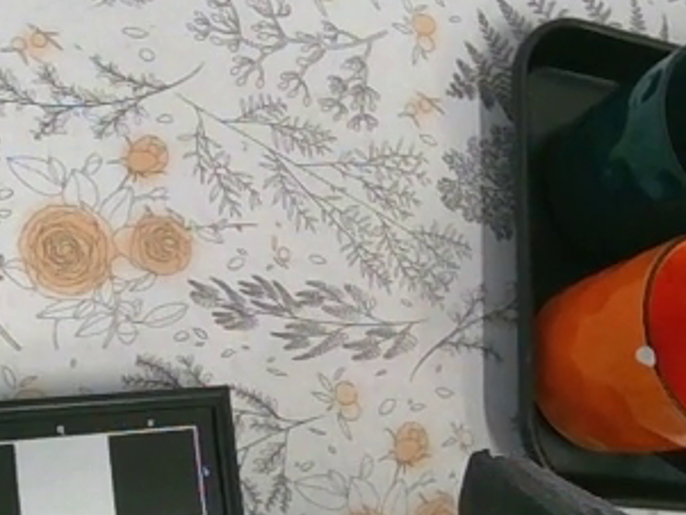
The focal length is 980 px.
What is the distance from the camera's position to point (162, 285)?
1.348 ft

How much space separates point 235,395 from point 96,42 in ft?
0.543

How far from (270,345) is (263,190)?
0.071 m

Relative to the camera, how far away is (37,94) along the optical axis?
40.9 cm

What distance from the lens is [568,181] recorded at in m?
0.496

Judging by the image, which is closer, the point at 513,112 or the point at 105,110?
the point at 105,110

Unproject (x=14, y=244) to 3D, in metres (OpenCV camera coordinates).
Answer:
(-0.133, -0.005, 0.387)

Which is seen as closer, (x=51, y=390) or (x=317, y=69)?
(x=51, y=390)

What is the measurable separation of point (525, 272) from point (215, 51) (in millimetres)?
175

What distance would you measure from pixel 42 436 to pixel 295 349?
12.3cm

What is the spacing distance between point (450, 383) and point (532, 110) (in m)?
0.153

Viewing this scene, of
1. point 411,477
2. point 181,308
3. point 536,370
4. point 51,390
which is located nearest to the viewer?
point 51,390

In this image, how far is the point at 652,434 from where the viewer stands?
1.409 feet

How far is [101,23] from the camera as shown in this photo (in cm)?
43.2

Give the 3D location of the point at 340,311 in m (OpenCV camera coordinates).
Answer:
(-0.002, 0.025, 0.446)

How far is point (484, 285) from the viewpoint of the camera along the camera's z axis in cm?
48.5

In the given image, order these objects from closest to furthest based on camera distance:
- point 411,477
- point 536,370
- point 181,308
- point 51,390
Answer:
1. point 51,390
2. point 181,308
3. point 411,477
4. point 536,370

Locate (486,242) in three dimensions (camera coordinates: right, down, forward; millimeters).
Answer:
(67, -6, 492)

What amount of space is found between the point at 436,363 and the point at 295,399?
0.244 feet

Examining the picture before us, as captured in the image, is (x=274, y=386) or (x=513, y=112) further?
(x=513, y=112)

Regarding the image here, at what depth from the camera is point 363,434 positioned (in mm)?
435

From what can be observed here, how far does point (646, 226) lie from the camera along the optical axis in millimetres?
468

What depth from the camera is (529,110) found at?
0.492 meters
